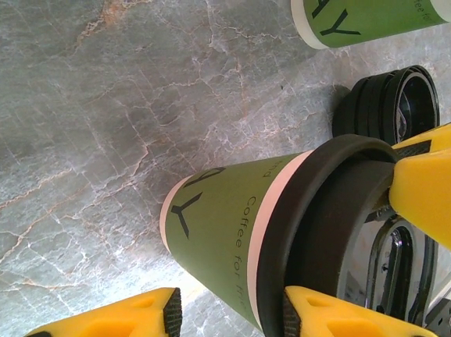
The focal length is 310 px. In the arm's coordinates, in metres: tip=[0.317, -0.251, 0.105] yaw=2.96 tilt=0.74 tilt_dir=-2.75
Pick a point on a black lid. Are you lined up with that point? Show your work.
Black lid: at (314, 226)
Spot straight below the gripper: (123, 240)
Error right in the picture ≈ 0.021 m
Error up in the picture ≈ 0.023 m
Picture right, in the arm's axes = (cos(yaw), sin(yaw)) = (cos(2.96), sin(2.96)) = (-0.984, 0.181)
Picture up, in the arm's axes = (-sin(yaw), cos(yaw)) = (-0.181, -0.984)
Move = error right × picture right + error up × picture up = 0.021 × (-0.984, 0.181) + 0.023 × (-0.181, -0.984) = (-0.025, -0.019) m
New position = tip + move = (0.317, -0.251) + (-0.025, -0.019) = (0.292, -0.270) m
Length of the move = √((-0.025)² + (-0.019)²) = 0.031 m
Lined up (within 0.02 m)? 0.031 ≥ 0.02, so no
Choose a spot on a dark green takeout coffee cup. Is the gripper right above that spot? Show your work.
Dark green takeout coffee cup: at (212, 234)
Spot straight below the gripper: (123, 240)
Error right in the picture ≈ 0.013 m
Error up in the picture ≈ 0.015 m
Picture right, in the arm's axes = (cos(yaw), sin(yaw)) = (cos(2.96), sin(2.96)) = (-0.984, 0.181)
Picture up, in the arm's axes = (-sin(yaw), cos(yaw)) = (-0.181, -0.984)
Move = error right × picture right + error up × picture up = 0.013 × (-0.984, 0.181) + 0.015 × (-0.181, -0.984) = (-0.016, -0.012) m
New position = tip + move = (0.317, -0.251) + (-0.016, -0.012) = (0.301, -0.263) m
Length of the move = √((-0.016)² + (-0.012)²) = 0.02000 m
Lined up (within 0.02 m)? 0.02000 ≥ 0.02, so no
